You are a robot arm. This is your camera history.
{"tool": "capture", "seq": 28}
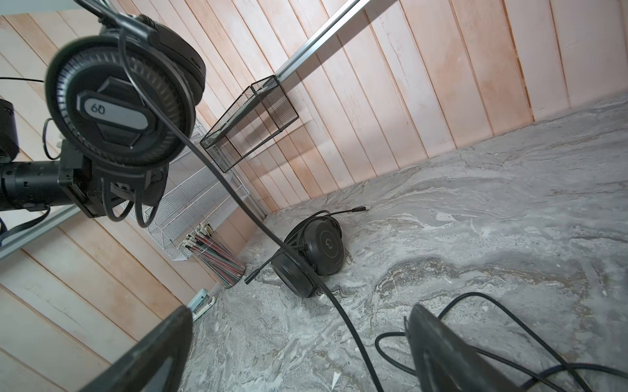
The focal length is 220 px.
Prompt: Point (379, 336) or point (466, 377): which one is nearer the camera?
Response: point (466, 377)

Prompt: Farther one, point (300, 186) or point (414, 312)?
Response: point (300, 186)

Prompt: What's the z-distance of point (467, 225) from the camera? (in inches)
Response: 13.4 inches

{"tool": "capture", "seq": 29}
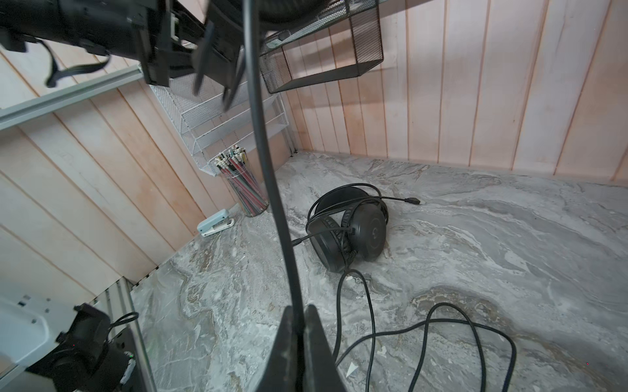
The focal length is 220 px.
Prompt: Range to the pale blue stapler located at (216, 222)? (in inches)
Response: 25.4 inches

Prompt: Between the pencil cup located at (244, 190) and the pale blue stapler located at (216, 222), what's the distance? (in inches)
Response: 5.1 inches

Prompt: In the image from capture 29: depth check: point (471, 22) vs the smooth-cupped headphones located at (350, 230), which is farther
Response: point (471, 22)

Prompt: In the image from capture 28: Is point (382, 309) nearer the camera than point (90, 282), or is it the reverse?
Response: point (382, 309)

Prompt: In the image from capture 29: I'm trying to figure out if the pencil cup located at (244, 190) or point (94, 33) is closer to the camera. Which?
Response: point (94, 33)

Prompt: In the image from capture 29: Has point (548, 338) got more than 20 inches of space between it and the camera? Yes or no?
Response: no

